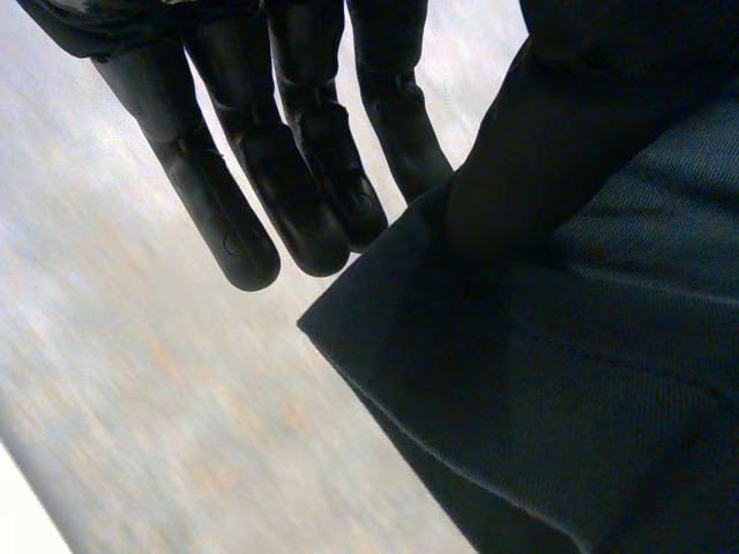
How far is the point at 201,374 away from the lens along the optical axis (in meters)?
0.661

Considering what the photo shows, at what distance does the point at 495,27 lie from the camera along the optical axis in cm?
87.4

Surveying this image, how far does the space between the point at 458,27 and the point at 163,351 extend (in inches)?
30.84

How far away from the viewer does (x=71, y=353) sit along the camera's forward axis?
644 millimetres

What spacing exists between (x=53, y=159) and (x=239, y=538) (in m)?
0.634

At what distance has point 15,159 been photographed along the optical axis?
2.272 ft

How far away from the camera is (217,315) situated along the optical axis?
683 millimetres

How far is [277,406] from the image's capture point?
664mm

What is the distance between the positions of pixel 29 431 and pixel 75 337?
0.444 ft

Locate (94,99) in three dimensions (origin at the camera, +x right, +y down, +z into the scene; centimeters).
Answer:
(-45.1, -29.6, 73.2)

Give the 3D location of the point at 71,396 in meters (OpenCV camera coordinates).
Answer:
(-0.422, 0.163, 0.632)

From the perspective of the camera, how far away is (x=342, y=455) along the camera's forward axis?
659 millimetres

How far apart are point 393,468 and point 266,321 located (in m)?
0.288

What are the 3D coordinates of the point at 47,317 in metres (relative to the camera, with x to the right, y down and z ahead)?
(-0.467, 0.054, 0.650)

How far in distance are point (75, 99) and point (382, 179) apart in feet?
1.689

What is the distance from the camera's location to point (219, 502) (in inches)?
24.64

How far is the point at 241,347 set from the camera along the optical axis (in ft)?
2.220

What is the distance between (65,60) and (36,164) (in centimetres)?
18.9
